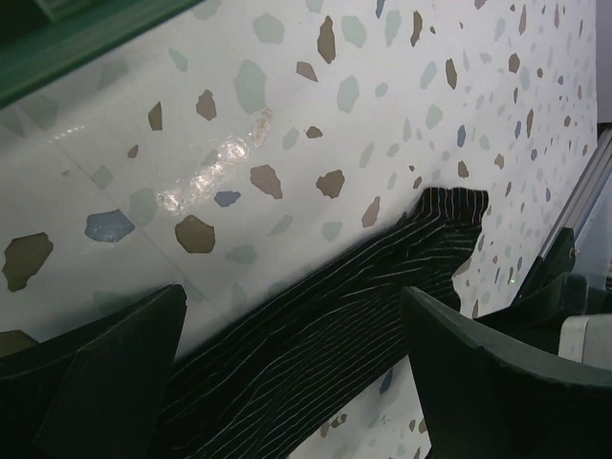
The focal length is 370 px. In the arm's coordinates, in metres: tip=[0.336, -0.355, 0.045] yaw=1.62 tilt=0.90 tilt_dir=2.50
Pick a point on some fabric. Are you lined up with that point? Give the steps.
Fabric: at (262, 384)
Where the gripper would land if lowered straight down: (249, 274)
Offset right in the picture ≈ 0.004 m
Offset up in the picture ≈ -0.058 m
Picture right, in the arm's axes = (cos(yaw), sin(yaw)) = (cos(1.62), sin(1.62)) = (-0.049, 0.999)
Picture up, in the arm's axes = (-sin(yaw), cos(yaw)) = (-0.999, -0.049)
Move = offset right × picture right + offset up × picture up = 0.004 × (-0.049, 0.999) + (-0.058) × (-0.999, -0.049) = (0.058, 0.007) m
New position = tip + move = (0.336, -0.355) + (0.058, 0.007) = (0.394, -0.348) m
Length of the move = √(0.058² + 0.007²) = 0.058 m
Lined up (within 0.02 m)? 0.058 ≥ 0.02, so no
